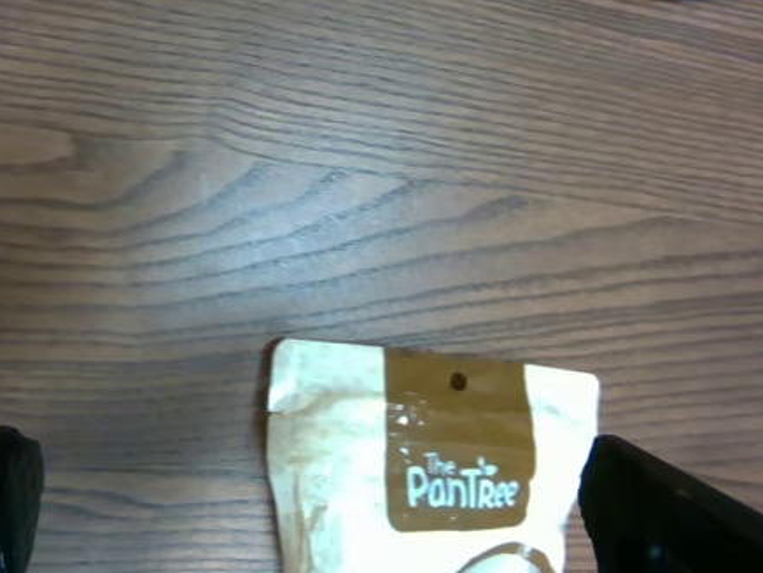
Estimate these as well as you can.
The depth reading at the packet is 8.5 in.
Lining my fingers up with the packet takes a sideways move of 1.8 in right.
